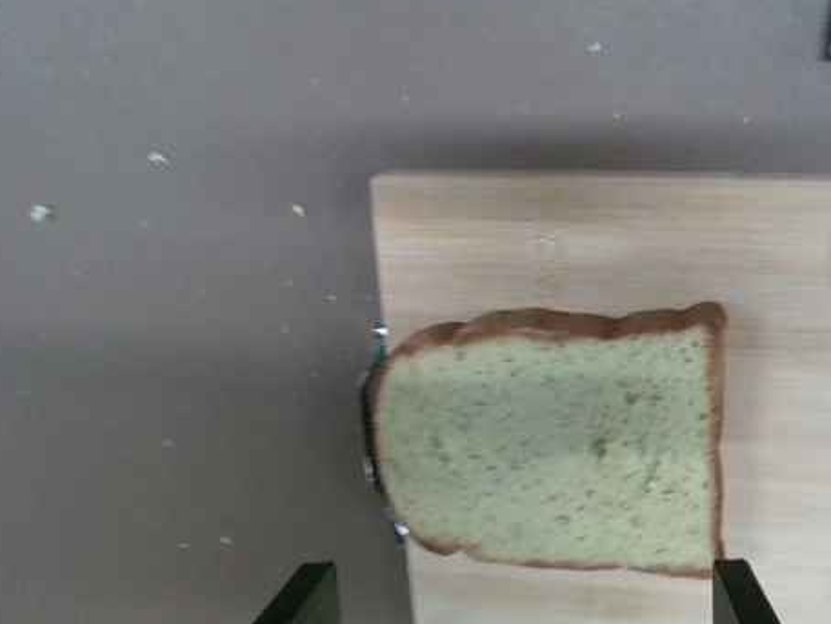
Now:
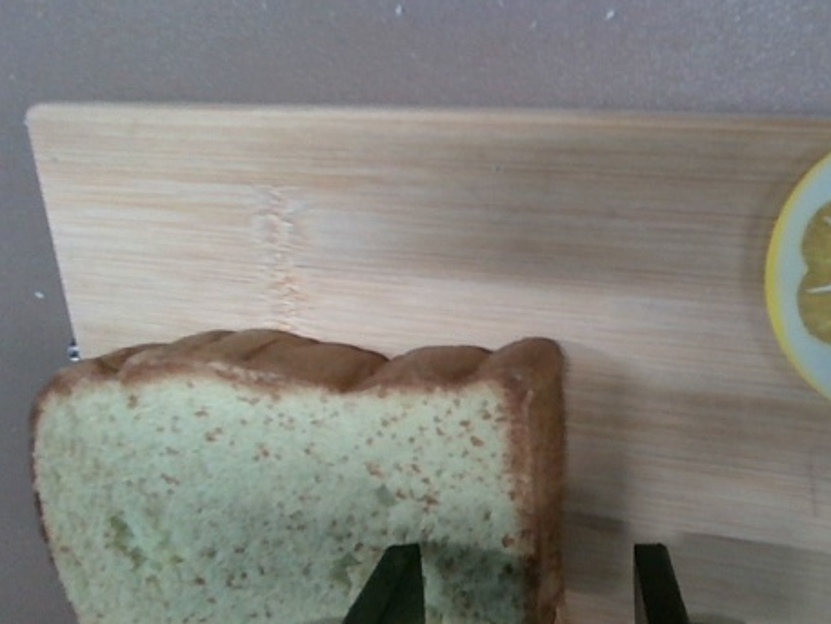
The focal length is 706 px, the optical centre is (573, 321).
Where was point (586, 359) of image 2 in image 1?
[736, 312]
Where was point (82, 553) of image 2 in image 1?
[404, 461]
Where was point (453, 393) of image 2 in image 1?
[678, 334]
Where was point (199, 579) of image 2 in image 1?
[491, 467]
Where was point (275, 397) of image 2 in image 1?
[561, 346]
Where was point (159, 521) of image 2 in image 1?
[467, 432]
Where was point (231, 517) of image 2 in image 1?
[522, 423]
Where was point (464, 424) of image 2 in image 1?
[682, 351]
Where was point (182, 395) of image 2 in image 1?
[496, 350]
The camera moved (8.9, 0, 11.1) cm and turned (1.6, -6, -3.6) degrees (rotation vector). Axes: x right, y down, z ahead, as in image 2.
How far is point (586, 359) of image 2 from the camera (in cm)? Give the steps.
In image 1: (736, 312)
Lens distortion: small
Without the rotation = (736, 312) rotated by (-1.6, 6, 3.6) degrees = (816, 345)
Parallax in x = 816 - 586 = 230 px
Pixels from centre = 816 - 573 = 243 px
Depth = (focal length × move right - pixels from centre × move ahead) / parallax = (706 × 8.9 - 243 × 11.1) / 230 = (6283.4 - 2697.3) / 230 = 3586.1 / 230 = 15.6 cm
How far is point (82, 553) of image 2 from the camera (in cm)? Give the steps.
In image 1: (404, 461)
Lens distortion: small
Without the rotation = (404, 461) rotated by (-1.6, 6, 3.6) degrees = (471, 470)
Parallax in x = 471 - 82 = 389 px
Pixels from centre = 471 - 573 = -102 px
Depth = (focal length × move right - pixels from centre × move ahead) / parallax = (706 × 8.9 - (-102) × 11.1) / 389 = (6283.4 - (-1132.2)) / 389 = 7415.6 / 389 = 19.1 cm
